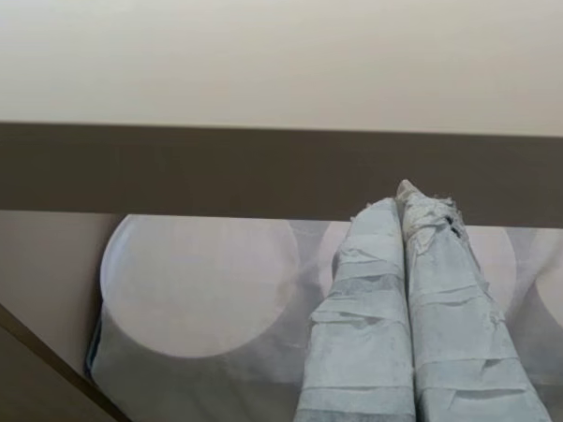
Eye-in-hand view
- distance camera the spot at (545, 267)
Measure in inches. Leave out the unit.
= 27.2
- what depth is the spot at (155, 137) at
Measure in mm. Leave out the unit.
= 327
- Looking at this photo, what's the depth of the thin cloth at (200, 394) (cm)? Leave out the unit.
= 74.1
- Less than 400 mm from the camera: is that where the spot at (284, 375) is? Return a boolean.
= False
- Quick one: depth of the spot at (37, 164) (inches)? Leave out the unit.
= 14.4
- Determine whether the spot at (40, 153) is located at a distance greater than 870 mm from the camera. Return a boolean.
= False
